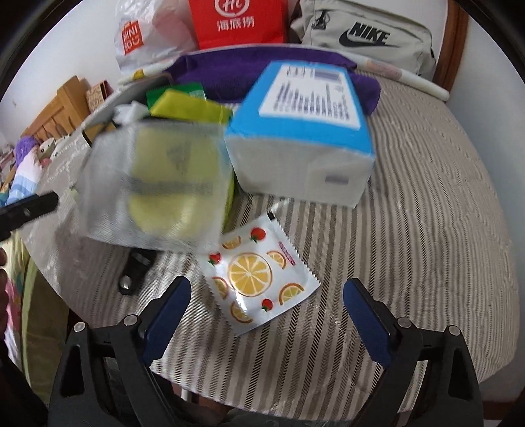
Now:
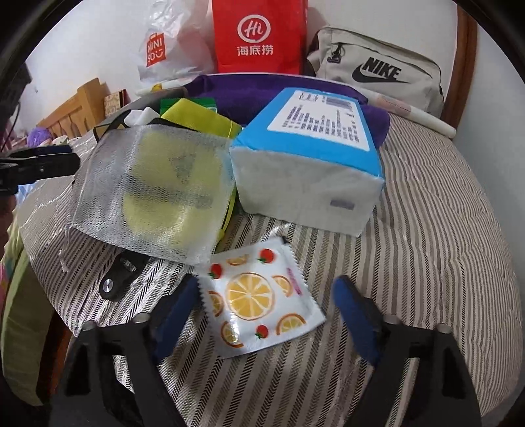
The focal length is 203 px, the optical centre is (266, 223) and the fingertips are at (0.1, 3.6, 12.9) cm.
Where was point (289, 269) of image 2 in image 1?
[281, 243]
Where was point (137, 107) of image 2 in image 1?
[123, 100]
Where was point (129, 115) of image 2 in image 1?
[116, 112]
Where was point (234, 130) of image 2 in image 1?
[225, 115]
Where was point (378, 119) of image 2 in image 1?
[368, 87]
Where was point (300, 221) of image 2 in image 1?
[298, 196]
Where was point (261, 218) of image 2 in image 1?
[260, 197]
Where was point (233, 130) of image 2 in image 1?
[224, 115]
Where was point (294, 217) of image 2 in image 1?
[291, 193]
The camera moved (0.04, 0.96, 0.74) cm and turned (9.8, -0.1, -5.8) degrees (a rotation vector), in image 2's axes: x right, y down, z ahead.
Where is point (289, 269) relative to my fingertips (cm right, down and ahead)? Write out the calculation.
Same point in image 1: (281, 243)
Lens distortion: too large to triangulate
Estimated depth: about 12.3 cm
Right of the camera = (x - centre x) * depth / focal length = (289 - 266) * 12.3 / 203 = 1.4 cm
Down from the camera = (y - centre y) * depth / focal length = (269 - 223) * 12.3 / 203 = 2.8 cm
Offset = (right, down, depth) - fingertips = (1.4, 2.8, 12.3) - (0.1, 3.6, 12.9) = (1.3, -0.8, -0.6) cm
Between the fingers? yes
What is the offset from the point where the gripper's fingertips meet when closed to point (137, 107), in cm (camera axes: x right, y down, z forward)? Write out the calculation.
Same point in image 1: (123, 100)
Lens distortion: too large to triangulate
Estimated depth: about 17.1 cm
Right of the camera: about -15.0 cm
Down from the camera: about -13.5 cm
Offset = (right, down, depth) - fingertips = (-15.0, -13.5, 17.1) - (0.1, 3.6, 12.9) = (-15.1, -17.1, 4.2) cm
Between the fingers? no
